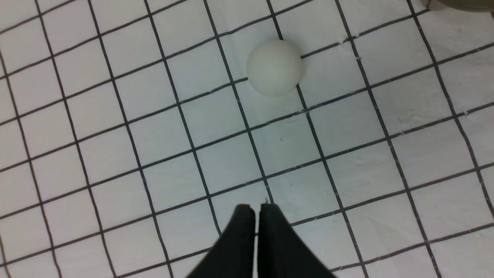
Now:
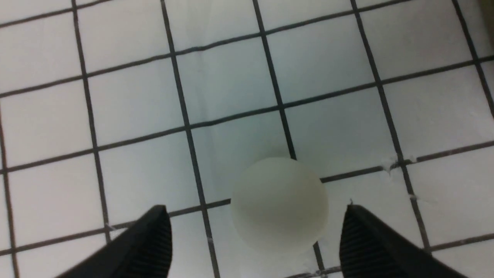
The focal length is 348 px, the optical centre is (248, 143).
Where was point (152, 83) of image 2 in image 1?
[191, 13]
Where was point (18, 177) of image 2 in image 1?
[121, 81]
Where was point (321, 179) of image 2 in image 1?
[301, 56]
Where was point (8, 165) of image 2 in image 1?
[114, 75]
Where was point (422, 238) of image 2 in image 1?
[364, 81]
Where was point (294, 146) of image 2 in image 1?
[283, 38]
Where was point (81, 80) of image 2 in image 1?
[148, 18]
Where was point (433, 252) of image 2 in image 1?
[372, 89]
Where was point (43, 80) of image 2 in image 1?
[125, 21]
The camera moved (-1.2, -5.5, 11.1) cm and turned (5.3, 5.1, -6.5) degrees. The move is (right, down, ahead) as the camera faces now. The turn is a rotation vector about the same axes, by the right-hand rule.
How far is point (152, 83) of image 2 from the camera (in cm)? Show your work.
In image 1: (191, 13)
Lens distortion: small
With the camera's turn undone = (191, 13) rotated by (-5.3, -5.1, 6.5) degrees = (174, 39)
Shift in y = 39 − 83 = -44 px
Pixels from centre = 39 − 143 = -104 px
Depth = (focal length × move down − pixels from centre × move ahead) / shift = (348 × (-5.5) − (-104) × 11.1) / (-44) = (-1914 − (-1154.4)) / (-44) = -759.6 / (-44) = 17.3 cm
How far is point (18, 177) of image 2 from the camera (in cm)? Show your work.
In image 1: (121, 81)
Lens distortion: small
With the camera's turn undone = (121, 81) rotated by (-5.3, -5.1, 6.5) degrees = (93, 96)
Shift in y = 96 − 177 = -81 px
Pixels from centre = 96 − 143 = -47 px
Depth = (focal length × move down − pixels from centre × move ahead) / shift = (348 × (-5.5) − (-47) × 11.1) / (-81) = (-1914 − (-521.7)) / (-81) = -1392.3 / (-81) = 17.2 cm
